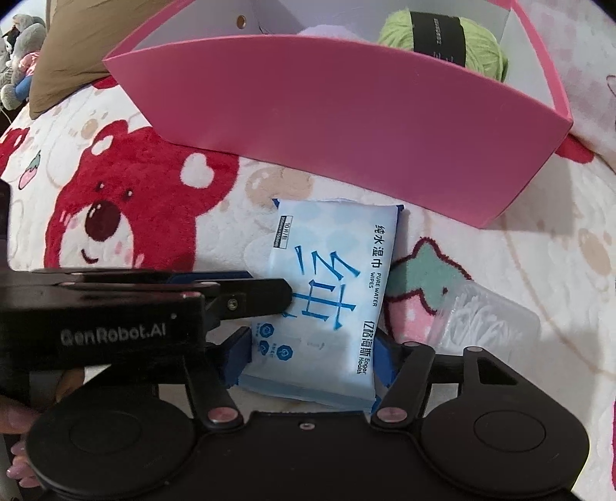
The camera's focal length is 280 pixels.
Seen from the camera, which is farther off, the pink box located at x=347, y=127 or point x=518, y=388?
Options: the pink box located at x=347, y=127 | point x=518, y=388
the pink box located at x=347, y=127
Between point x=196, y=399 and point x=166, y=142, which is nearer the lens?
Options: point x=166, y=142 | point x=196, y=399
point x=196, y=399
What's the distance to point x=500, y=189 from the camera position?
Options: 4.8 inches | 2.5 inches
4.8 inches
From where this photo was taken, how far away is the plush blanket located at x=127, y=162?
Options: 5.1 inches | 14.9 inches | 8.7 inches
8.7 inches
Checking: how far is the pink box located at x=347, y=127 from the plush blanket located at x=127, y=162?
Options: 17.9 inches | 8.4 inches
8.4 inches
Is point x=216, y=247 in front of point x=101, y=148, as seen from the camera?
Options: Yes | No
Yes
Point x=288, y=132 closer than 2.6 inches to the lens?
Options: No | Yes
No
